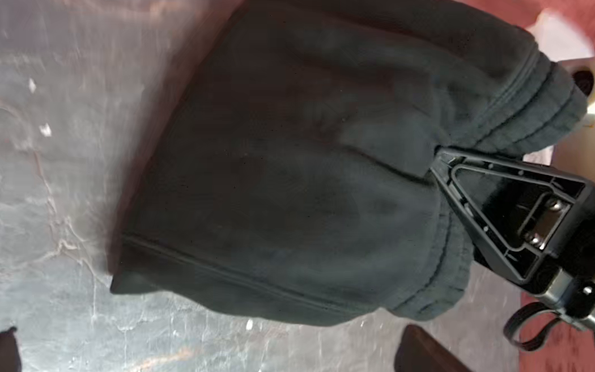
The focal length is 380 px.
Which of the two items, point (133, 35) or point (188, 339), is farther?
point (188, 339)

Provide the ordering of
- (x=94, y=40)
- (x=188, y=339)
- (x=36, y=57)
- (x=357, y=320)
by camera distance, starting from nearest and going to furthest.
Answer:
(x=36, y=57) → (x=94, y=40) → (x=188, y=339) → (x=357, y=320)

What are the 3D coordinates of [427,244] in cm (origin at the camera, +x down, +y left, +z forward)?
(3.0, -7.3, 25.8)

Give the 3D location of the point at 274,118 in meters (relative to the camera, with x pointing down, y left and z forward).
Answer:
(-0.042, 0.017, 0.250)

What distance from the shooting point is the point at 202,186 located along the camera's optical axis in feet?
0.804

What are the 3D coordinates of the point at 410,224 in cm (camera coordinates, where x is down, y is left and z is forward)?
(1.9, -6.2, 25.2)

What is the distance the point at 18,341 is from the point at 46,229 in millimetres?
65

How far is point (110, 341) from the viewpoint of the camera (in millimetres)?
265

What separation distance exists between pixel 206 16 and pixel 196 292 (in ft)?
0.703

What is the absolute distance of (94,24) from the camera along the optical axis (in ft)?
0.796

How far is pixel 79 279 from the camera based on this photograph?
0.807 feet

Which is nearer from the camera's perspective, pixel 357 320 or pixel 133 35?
pixel 133 35

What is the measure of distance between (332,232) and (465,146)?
9.8 centimetres

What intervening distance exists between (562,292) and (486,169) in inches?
2.69

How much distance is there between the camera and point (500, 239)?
266 mm

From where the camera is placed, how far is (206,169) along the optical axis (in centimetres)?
24.8

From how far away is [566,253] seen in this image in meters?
0.265

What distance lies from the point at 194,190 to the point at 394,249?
124mm

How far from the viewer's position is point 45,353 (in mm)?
233

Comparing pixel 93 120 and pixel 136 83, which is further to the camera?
pixel 136 83

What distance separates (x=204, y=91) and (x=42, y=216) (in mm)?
137

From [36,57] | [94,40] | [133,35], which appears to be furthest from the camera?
[133,35]

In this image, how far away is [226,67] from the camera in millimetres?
273
